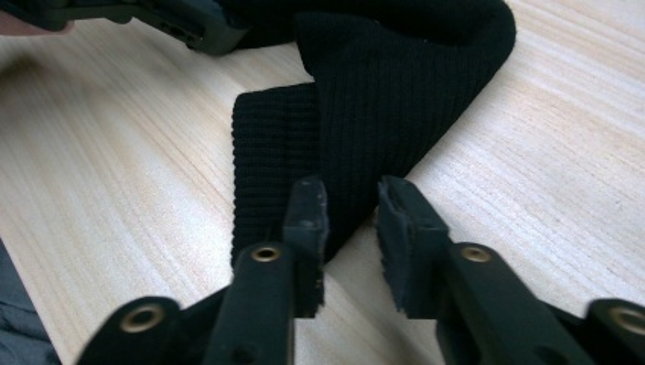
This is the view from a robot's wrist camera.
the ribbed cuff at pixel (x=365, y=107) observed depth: 98mm.
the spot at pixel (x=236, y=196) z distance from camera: 102mm.
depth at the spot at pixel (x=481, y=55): 104mm.
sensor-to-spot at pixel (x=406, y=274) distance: 71mm.
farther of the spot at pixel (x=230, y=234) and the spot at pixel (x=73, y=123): The spot at pixel (x=73, y=123).
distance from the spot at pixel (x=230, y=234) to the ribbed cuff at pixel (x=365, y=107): 68mm.
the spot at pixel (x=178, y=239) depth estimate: 126mm.
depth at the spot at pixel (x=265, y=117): 108mm.
